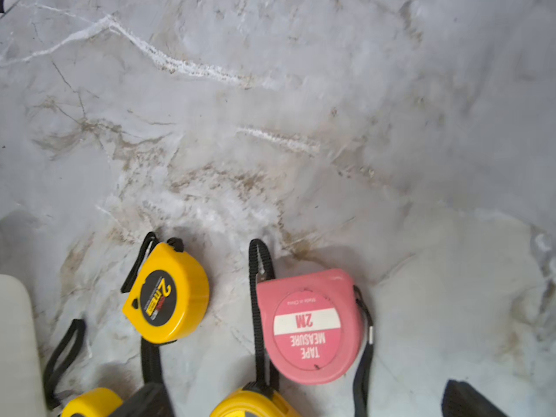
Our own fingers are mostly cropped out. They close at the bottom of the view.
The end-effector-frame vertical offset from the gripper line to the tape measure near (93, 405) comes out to 11.5 cm down.
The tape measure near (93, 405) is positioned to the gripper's left.
